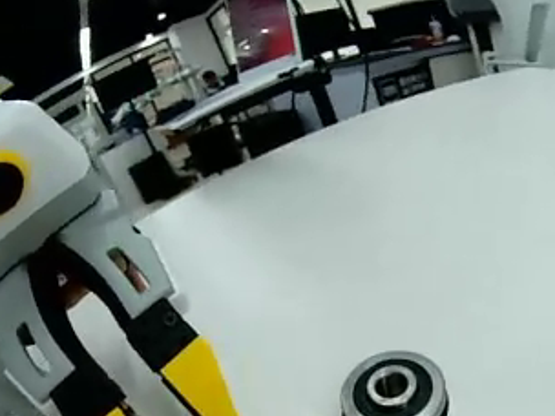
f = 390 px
The distance from the camera to pixel <446, 322> is 17.7 cm.
How much farther pixel <55, 106> is than pixel <260, 123> from the camera: 188.0 cm.
In camera coordinates, pixel <526, 227> has a depth of 22.8 cm.
